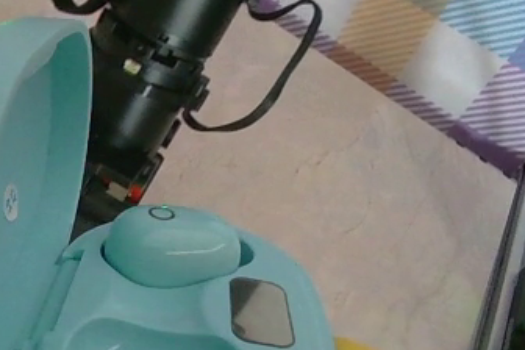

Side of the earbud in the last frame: left.
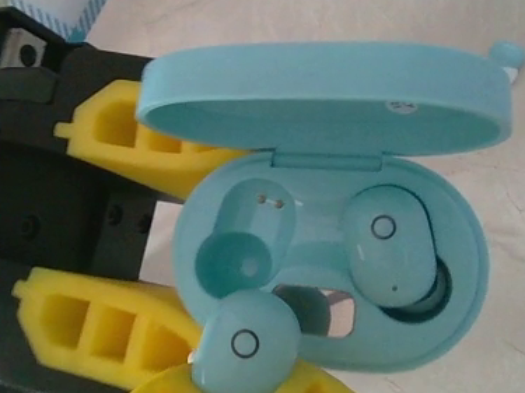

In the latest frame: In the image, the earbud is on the right.
